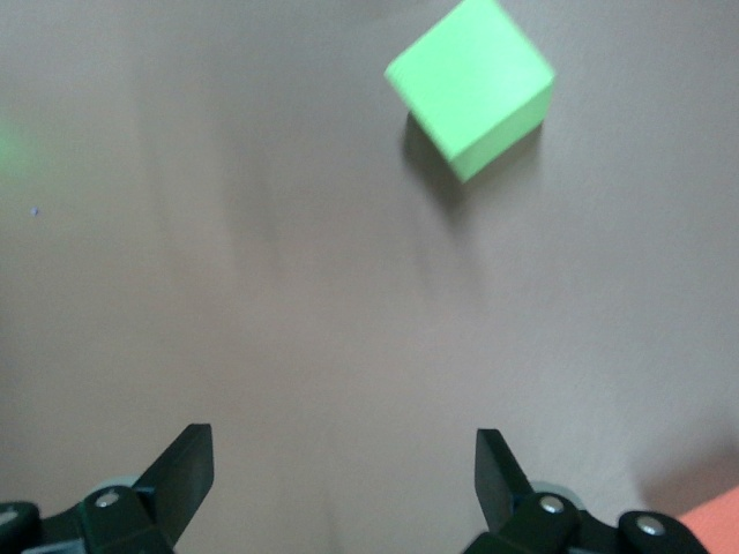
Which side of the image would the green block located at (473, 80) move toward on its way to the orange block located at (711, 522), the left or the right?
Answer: right
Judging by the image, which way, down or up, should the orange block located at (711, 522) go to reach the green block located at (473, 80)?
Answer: up
